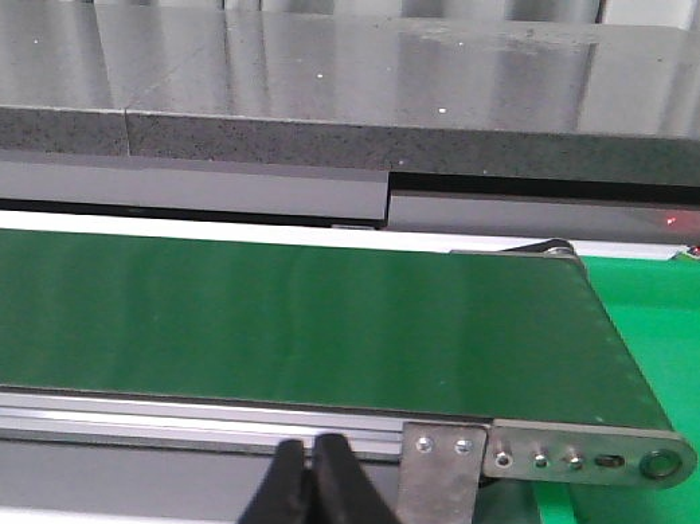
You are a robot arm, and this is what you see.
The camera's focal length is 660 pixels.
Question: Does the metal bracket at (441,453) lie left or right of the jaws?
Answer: right

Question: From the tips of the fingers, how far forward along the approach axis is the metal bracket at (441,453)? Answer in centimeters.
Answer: 13.9

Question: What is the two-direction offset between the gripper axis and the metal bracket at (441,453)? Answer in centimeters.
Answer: 5.2 to the right and 8.2 down

